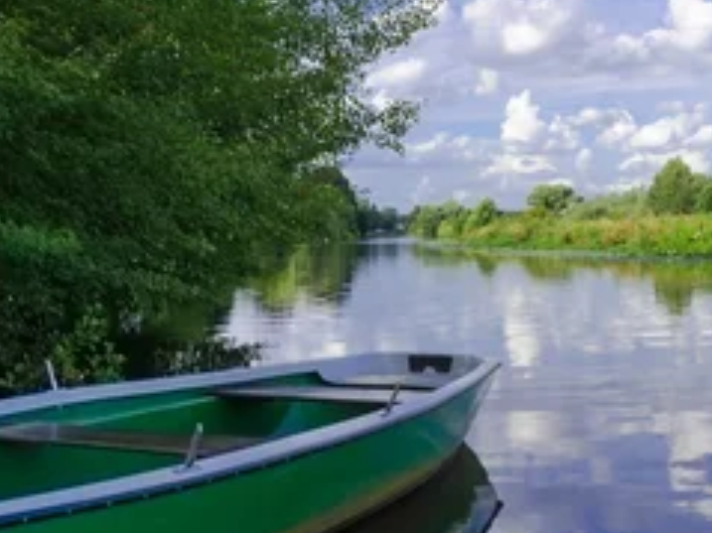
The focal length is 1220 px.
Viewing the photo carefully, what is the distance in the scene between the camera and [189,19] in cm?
1058

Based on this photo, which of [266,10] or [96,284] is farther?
[266,10]

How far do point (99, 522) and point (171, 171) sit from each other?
4510mm

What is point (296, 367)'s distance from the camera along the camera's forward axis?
35.7ft

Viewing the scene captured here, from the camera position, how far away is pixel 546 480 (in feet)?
34.1

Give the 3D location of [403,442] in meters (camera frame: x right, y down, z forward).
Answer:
(0.34, 1.22, 8.63)

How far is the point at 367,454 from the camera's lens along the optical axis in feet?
26.7

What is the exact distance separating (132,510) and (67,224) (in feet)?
13.6

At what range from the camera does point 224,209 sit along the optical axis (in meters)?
11.1

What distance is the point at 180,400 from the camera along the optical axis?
9572mm

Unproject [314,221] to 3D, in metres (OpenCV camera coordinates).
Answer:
(-0.62, -0.68, 18.71)

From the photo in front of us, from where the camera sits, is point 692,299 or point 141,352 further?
point 692,299

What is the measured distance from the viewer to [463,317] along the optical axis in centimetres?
2655

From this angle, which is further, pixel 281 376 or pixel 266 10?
pixel 266 10

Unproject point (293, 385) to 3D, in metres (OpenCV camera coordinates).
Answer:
(-0.52, 1.01, 10.60)

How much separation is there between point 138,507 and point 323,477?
5.45ft

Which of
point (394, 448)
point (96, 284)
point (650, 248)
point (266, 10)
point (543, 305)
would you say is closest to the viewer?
point (394, 448)

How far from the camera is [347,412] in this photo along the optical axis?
32.7ft

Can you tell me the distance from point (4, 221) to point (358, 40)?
1222 cm

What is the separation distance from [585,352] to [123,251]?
1038 centimetres

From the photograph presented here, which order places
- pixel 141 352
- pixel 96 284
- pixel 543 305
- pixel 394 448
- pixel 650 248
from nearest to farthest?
1. pixel 394 448
2. pixel 96 284
3. pixel 141 352
4. pixel 543 305
5. pixel 650 248

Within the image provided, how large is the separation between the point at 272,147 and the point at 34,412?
6995 mm

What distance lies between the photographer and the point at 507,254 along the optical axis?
67.4 meters
